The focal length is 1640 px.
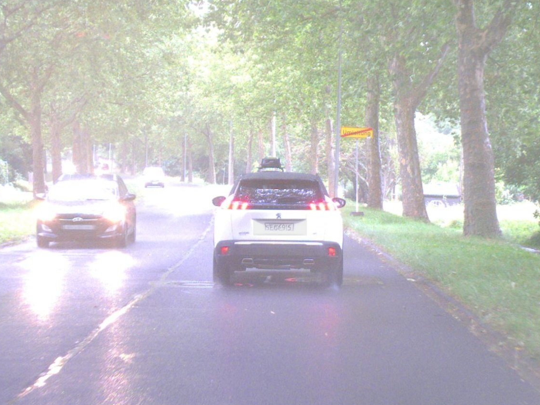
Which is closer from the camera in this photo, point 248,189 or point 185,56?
point 248,189

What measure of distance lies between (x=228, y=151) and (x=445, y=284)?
375cm

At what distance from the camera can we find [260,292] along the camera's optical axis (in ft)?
69.3

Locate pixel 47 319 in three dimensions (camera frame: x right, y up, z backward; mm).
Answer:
(-2250, -1174, -16715)

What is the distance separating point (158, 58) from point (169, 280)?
165ft

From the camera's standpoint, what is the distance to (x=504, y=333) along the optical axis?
15.7m

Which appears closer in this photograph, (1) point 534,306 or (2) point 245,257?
(1) point 534,306

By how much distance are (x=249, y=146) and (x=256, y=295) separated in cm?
196

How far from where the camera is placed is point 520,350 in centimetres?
1431

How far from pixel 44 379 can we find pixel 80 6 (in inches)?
1848

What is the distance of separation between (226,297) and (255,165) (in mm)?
1733

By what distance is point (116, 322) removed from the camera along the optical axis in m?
16.2

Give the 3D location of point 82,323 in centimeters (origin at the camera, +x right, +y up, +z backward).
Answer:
(-186, -119, -1634)

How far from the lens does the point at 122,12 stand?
57379mm

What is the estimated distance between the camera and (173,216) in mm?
21291

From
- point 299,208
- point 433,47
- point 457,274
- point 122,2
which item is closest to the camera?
point 299,208

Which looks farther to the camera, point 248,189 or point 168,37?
point 168,37

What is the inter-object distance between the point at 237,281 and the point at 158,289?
1.08 m

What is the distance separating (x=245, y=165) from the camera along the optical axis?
69.7 feet

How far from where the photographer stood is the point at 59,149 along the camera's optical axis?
236 ft

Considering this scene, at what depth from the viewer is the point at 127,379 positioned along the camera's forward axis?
12144 mm

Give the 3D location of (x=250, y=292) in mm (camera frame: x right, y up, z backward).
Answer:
(-257, -1153, -21165)

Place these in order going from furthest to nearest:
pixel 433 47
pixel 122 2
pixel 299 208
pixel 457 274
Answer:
pixel 122 2, pixel 433 47, pixel 457 274, pixel 299 208
